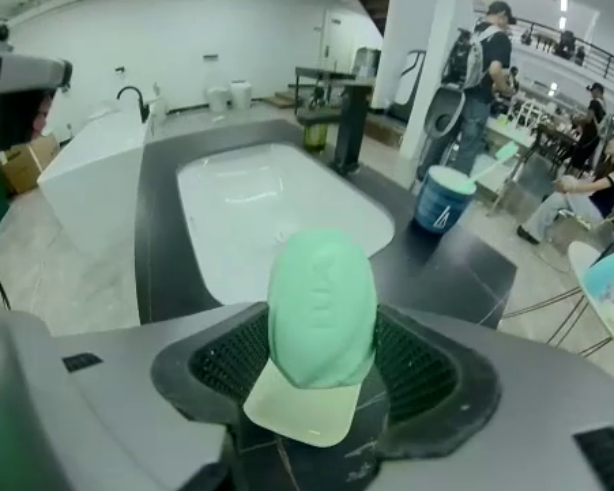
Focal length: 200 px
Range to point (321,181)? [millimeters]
Roughly 394 mm.
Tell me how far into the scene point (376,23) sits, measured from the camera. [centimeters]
Roughly 250.4 cm.
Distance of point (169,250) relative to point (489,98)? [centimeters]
Roughly 202.7 cm.
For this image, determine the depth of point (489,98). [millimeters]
Roughly 956 mm.
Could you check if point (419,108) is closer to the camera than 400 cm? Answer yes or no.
Yes.
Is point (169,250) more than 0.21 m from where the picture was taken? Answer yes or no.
Yes.
